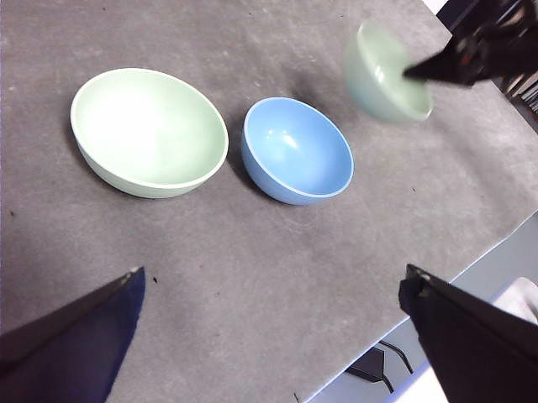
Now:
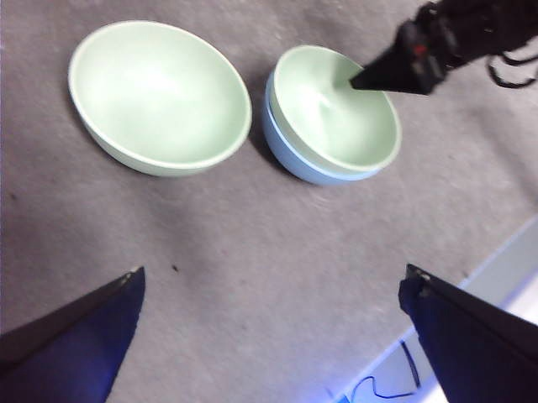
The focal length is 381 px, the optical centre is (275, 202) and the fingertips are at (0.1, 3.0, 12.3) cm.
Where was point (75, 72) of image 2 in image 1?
[75, 108]
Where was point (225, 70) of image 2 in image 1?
[207, 109]
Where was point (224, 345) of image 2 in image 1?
[198, 350]
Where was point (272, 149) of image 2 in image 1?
[249, 177]
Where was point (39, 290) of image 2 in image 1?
[30, 296]
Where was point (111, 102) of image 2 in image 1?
[105, 135]
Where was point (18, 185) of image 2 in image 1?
[17, 204]
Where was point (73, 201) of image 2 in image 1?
[66, 219]
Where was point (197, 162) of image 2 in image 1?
[180, 183]
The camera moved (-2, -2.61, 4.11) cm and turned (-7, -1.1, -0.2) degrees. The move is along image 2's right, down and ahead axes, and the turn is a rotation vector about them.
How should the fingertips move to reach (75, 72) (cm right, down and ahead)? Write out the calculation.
Same point in image 1: (75, 108)
Lens distortion: small
Without the rotation = (75, 108) rotated by (7, 1.1, 0.2) degrees = (77, 57)
Shift in y = 57 - 72 = -15 px
Pixels from centre = 57 - 202 = -145 px
Depth = (focal length · move down - pixels from centre · move ahead) / shift = (381 · (-2.61) - (-145) · 4.11) / (-15) = (-994.41 - (-595.95)) / (-15) = -398.46 / (-15) = 26.6 cm
Right of the camera = (x - centre x) · depth / focal length = (75 - 275) · 26.6 / 381 = -14.0 cm
Down from the camera = (y - centre y) · depth / focal length = (72 - 202) · 26.6 / 381 = -9.1 cm
Offset = (right, down, depth) - fingertips = (-14.0, -9.1, 26.6) - (0.1, 3.0, 12.3) = (-14.1, -12.1, 14.3) cm
Is that point where the fingertips would close? no
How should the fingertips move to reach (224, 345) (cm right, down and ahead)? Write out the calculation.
Same point in image 1: (198, 350)
Lens distortion: small
Without the rotation = (198, 350) rotated by (7, 1.1, 0.2) degrees = (208, 298)
Shift in y = 298 - 345 = -47 px
Pixels from centre = 298 - 202 = 96 px
Depth = (focal length · move down - pixels from centre · move ahead) / shift = (381 · (-2.61) - 96 · 4.11) / (-47) = (-994.41 - 394.56) / (-47) = -1388.97 / (-47) = 29.6 cm
Right of the camera = (x - centre x) · depth / focal length = (224 - 275) · 29.6 / 381 = -4.0 cm
Down from the camera = (y - centre y) · depth / focal length = (345 - 202) · 29.6 / 381 = 11.1 cm
Offset = (right, down, depth) - fingertips = (-4.0, 11.1, 29.6) - (0.1, 3.0, 12.3) = (-4.1, 8.1, 17.3) cm
Is that point where the fingertips would close? no
